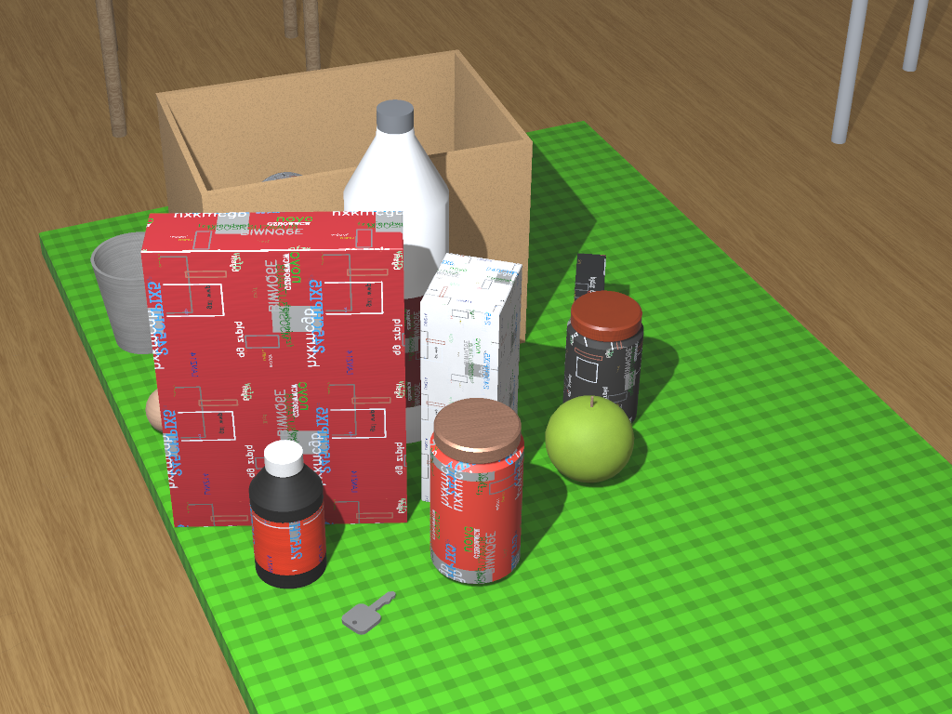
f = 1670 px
Question: Find the distance between the key at [366, 614] and the bottle at [287, 519]. I need it in cm.
Answer: Just about 10 cm.

Question: What's the depth of the key at [366, 614] in this frame in cm?
Answer: Approximately 131 cm.

Question: Is the distance from the camera to the jar at [476, 490] smaller than the distance from the camera to pixel [458, 242]?
Answer: yes

Question: The bottle at [287, 519] or pixel [58, 220], which one's closer?
Answer: The closer one is the bottle at [287, 519].

Question: Check which of pixel [813, 131] and pixel [501, 354] is farther from the camera.
Answer: Probably pixel [813, 131].

